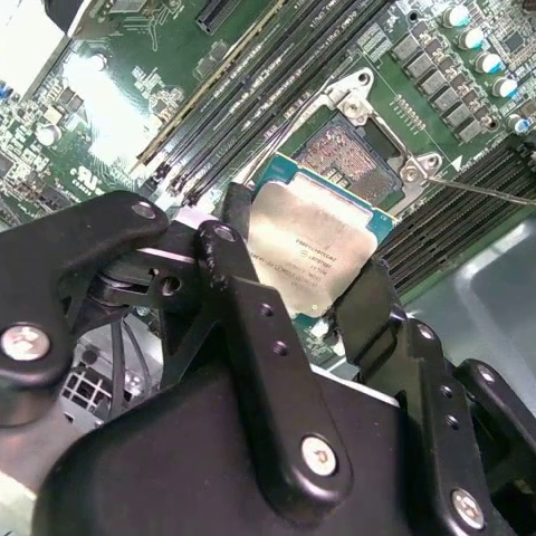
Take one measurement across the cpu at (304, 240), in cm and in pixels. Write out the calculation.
True span ~ 4.2 cm
Opposite edges: (249, 207), (357, 273)
Span in pixels = sqrt((357 - 249)**2 + (273 - 207)**2) = 127 px
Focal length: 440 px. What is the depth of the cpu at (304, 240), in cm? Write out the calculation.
Distance from the camera = focal length * true span / span in pixels = 440 * 4.2 / 127 = 14.6 cm
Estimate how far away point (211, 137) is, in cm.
22.2
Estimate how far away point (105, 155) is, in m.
0.229
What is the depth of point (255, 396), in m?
0.067
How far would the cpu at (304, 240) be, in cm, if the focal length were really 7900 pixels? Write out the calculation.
Distance from the camera = focal length * true span / span in pixels = 7900 * 4.2 / 127 = 261.3 cm
